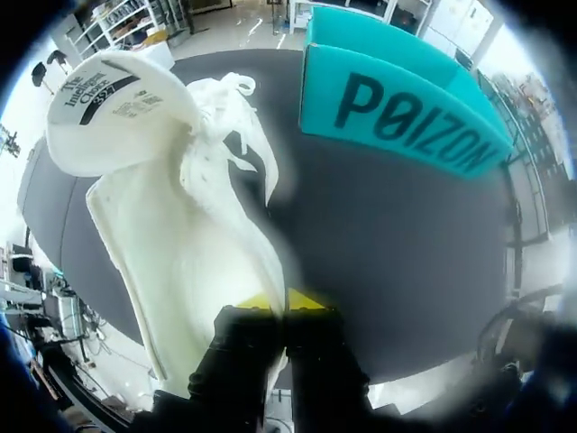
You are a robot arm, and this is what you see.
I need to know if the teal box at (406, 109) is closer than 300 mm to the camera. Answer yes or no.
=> yes
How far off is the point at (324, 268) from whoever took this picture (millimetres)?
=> Estimated at 233 mm.
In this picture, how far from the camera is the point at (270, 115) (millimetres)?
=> Its depth is about 291 mm.
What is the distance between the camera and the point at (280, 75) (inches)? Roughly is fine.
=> The camera is 13 in from the point at (280, 75).
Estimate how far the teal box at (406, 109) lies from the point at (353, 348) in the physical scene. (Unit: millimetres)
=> Roughly 326 mm.
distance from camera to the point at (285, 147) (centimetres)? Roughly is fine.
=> Depth: 27 cm.
